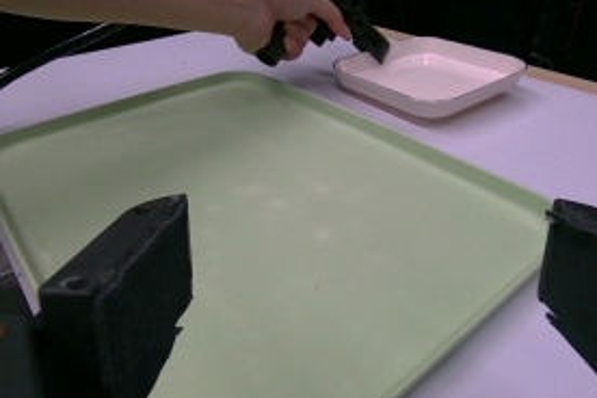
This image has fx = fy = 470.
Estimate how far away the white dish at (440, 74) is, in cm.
48.8
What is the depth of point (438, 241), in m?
0.28
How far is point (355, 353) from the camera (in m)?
0.21
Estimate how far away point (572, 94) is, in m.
0.47
